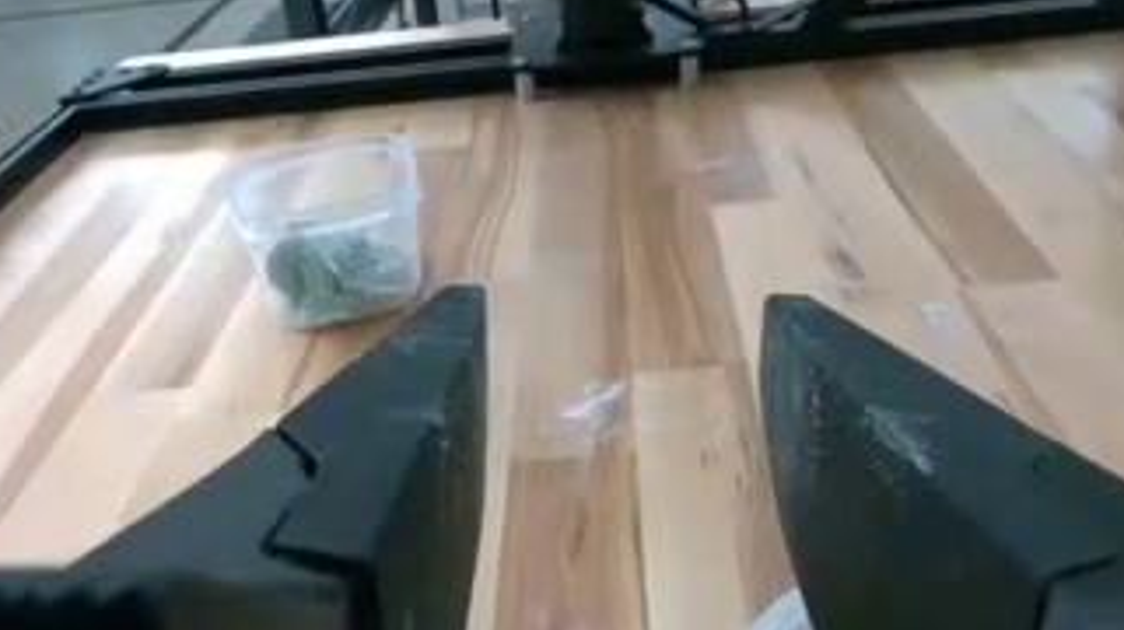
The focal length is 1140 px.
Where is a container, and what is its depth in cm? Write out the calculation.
Position in the image: (362, 267)
Edge pixels: (249, 253), (419, 210)
Apparent size = √((419 − 249)² + (253 − 210)²) = 175 px
Physical size ≈ 7.4 cm
Distance = focal length × physical size / apparent size = 1140 × 7.4 / 175 = 48.2 cm
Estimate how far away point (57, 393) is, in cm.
47.0
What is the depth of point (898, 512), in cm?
7.5
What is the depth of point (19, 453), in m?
0.434
